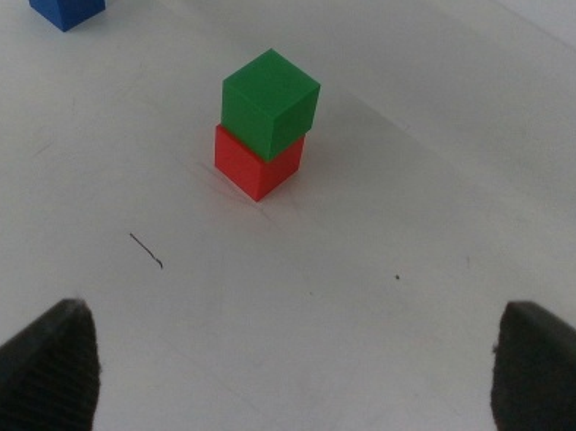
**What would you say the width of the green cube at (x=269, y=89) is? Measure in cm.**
Close to 7 centimetres.

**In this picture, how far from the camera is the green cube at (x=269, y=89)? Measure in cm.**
46 centimetres from the camera.

